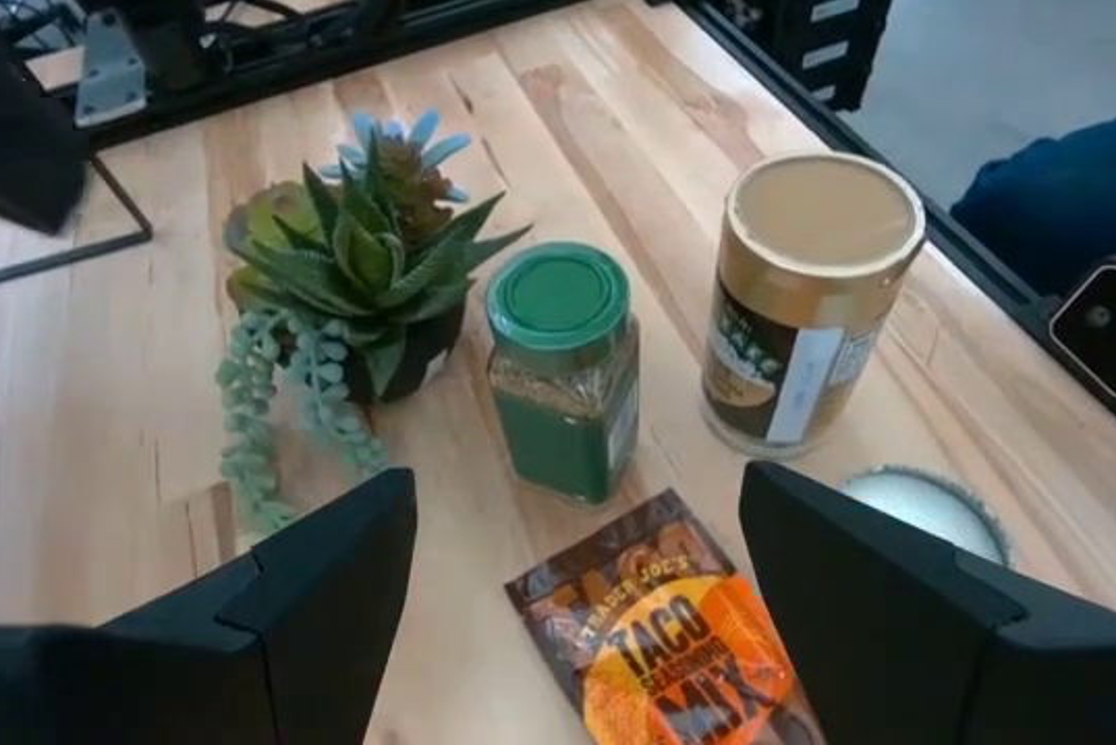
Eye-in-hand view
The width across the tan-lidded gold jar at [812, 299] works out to 2 inches.
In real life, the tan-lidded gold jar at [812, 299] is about 5 inches long.
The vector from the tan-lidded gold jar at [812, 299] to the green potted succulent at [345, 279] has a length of 6 inches.
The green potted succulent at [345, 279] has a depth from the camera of 10 inches.
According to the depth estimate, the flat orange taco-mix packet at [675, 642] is 9 inches from the camera.
